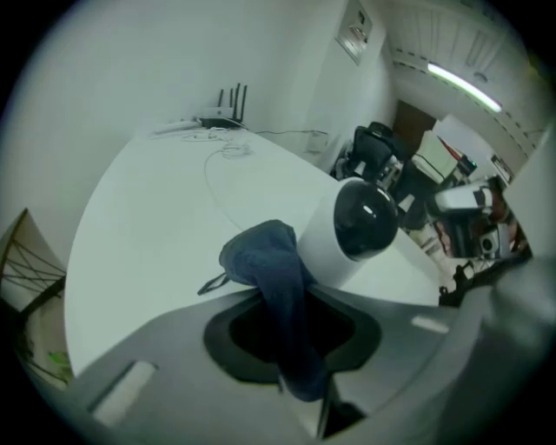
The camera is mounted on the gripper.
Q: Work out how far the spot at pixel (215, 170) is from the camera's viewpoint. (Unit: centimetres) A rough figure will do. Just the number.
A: 26
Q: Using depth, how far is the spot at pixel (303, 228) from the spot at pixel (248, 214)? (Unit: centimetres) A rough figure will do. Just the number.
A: 8
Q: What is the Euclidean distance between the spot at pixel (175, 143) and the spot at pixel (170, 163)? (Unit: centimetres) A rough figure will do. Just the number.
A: 19
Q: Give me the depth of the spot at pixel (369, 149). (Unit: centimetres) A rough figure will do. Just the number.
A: 117
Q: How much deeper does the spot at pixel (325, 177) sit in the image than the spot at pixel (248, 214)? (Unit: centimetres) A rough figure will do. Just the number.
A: 16
